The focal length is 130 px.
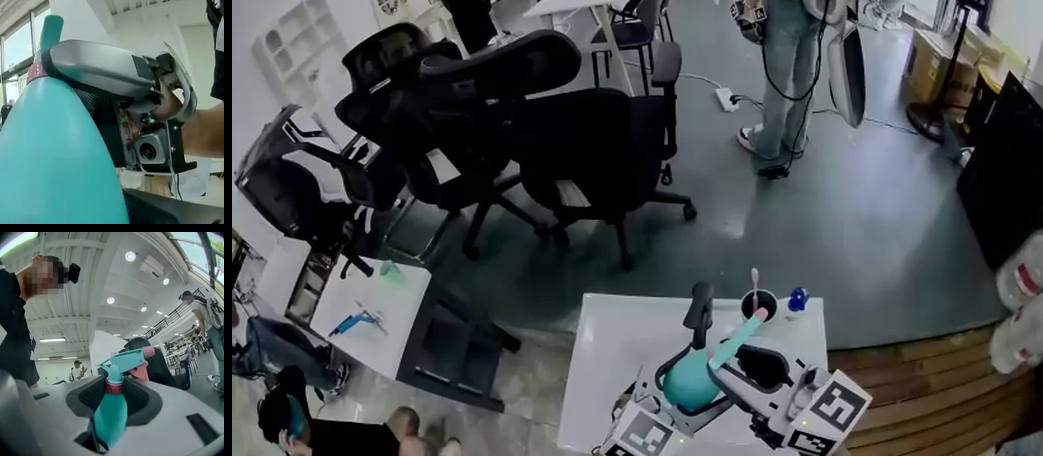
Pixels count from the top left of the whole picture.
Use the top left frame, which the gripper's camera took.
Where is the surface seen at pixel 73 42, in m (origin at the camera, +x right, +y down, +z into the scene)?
(-0.021, -0.045, 0.077)

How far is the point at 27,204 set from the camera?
1.71 inches

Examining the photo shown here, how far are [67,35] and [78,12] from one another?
0.55m

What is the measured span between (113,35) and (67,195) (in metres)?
2.78

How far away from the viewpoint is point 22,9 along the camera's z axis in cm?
289.0

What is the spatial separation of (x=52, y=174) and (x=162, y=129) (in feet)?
0.37

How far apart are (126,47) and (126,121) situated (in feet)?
8.31

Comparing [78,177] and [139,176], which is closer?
[78,177]

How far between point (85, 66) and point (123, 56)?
3.6 centimetres

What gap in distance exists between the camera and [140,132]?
0.16m

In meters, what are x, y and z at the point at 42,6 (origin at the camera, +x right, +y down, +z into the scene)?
(-1.736, -3.350, 3.116)

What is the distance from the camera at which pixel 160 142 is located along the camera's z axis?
0.422 feet

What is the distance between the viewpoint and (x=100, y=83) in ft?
0.30

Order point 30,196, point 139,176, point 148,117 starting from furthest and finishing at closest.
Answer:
point 139,176 > point 148,117 > point 30,196

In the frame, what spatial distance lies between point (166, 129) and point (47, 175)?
120 mm

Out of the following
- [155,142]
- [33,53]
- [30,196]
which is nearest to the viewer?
[30,196]

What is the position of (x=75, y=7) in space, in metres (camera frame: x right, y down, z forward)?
(-0.550, -2.285, 2.458)

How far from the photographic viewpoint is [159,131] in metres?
0.14

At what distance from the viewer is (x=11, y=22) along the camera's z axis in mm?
3038

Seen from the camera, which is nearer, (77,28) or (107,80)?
(107,80)

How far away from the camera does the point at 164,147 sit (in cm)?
13.0

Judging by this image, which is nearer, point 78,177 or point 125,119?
point 78,177

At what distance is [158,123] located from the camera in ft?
0.48
